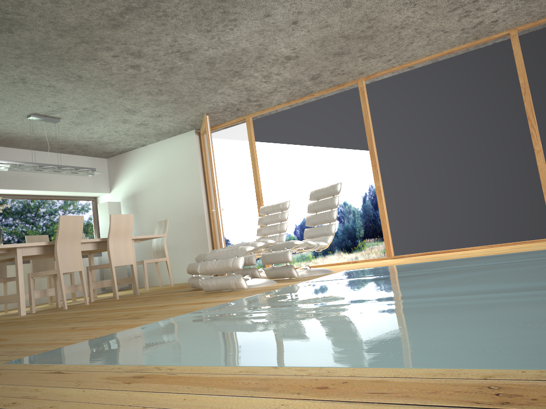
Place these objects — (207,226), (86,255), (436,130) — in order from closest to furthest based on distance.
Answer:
(436,130) < (207,226) < (86,255)

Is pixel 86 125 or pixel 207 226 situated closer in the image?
pixel 86 125

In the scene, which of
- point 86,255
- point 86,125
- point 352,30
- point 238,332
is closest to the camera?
point 238,332

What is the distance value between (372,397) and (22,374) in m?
1.33

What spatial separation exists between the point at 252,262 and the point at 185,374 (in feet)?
14.6

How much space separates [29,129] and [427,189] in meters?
5.43

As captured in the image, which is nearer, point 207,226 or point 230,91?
point 230,91

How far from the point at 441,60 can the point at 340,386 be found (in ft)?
18.4

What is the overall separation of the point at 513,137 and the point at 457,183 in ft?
2.63

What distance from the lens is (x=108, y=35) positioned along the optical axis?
4318 mm

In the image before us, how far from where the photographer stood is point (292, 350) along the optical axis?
144cm

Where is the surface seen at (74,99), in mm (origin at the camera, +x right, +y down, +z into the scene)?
(-2401, -1105, 5729)

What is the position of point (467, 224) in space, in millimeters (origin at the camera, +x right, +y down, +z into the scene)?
(2321, 407, 5629)

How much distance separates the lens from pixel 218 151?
24.2m

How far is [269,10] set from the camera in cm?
427

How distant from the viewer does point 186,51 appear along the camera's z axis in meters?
4.86

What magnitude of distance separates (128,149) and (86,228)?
67.2 inches

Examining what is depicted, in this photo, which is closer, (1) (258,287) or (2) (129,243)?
(1) (258,287)

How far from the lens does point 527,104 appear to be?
5.33 m

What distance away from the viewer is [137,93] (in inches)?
229

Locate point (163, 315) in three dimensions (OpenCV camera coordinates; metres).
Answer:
(-0.70, 0.81, 3.05)

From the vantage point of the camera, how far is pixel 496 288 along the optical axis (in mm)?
2169

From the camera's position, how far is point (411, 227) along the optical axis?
19.6 ft
